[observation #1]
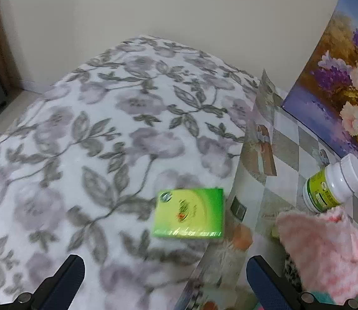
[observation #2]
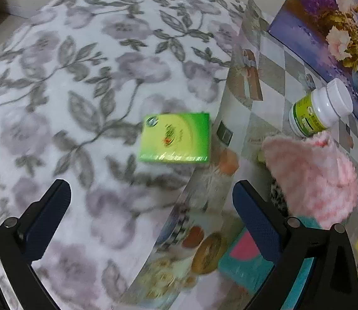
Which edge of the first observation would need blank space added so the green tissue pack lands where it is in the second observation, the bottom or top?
Bottom

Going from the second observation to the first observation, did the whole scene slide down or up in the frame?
Down

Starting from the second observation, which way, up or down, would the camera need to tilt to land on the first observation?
Up

